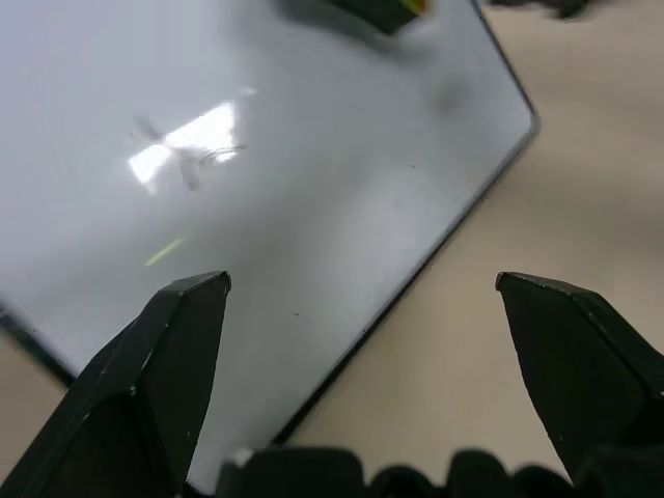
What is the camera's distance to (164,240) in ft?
0.48

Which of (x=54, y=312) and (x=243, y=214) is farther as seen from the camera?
(x=243, y=214)

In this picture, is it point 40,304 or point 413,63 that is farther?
point 413,63

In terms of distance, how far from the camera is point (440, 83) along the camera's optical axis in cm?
23.1

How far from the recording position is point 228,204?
0.16 m

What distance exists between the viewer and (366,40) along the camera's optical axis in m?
0.20

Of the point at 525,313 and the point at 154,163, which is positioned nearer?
the point at 525,313

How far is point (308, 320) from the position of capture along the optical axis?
0.17 meters

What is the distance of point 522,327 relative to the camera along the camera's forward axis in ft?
0.31

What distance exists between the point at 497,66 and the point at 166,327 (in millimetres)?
274

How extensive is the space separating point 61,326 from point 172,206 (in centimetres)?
5.3

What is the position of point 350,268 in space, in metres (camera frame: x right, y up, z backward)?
(0.008, -0.008, -0.187)

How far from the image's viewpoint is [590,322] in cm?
7.0

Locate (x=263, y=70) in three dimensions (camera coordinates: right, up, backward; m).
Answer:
(-0.029, 0.078, -0.174)

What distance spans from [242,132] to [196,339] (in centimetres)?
10.9

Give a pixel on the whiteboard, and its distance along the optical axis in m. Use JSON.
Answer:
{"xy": [342, 209], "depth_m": 0.189}

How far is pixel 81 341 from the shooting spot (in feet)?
0.42

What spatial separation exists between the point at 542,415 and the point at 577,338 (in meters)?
0.02
